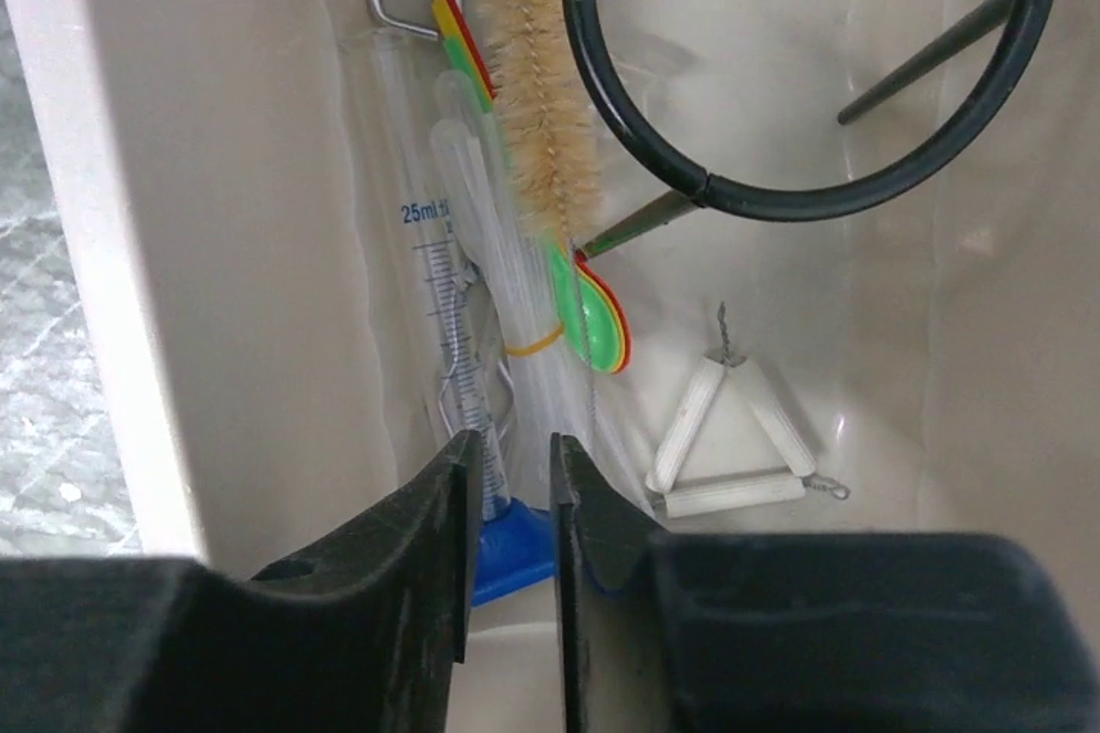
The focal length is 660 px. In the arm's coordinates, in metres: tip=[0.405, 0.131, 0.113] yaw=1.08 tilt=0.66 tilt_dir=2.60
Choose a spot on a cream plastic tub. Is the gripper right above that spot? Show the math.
Cream plastic tub: pixel (955, 319)
Spot straight below the gripper: (516, 373)
Gap right in the picture ≈ 0.139 m
Gap up in the picture ≈ 0.021 m
Picture right, in the arm's axes = (cos(yaw), sin(yaw)) = (cos(1.08), sin(1.08)) = (0.471, 0.882)
Picture up, in the arm's axes = (-sin(yaw), cos(yaw)) = (-0.882, 0.471)
Move = gap right * picture right + gap up * picture up = 0.139 * (0.471, 0.882) + 0.021 * (-0.882, 0.471) = (0.047, 0.132) m
Target = tip + move = (0.405, 0.131) + (0.047, 0.132) = (0.452, 0.263) m
Length of the move = sqrt(0.047^2 + 0.132^2) = 0.140 m
Lined up (within 0.02 m)? 0.140 >= 0.02, so no
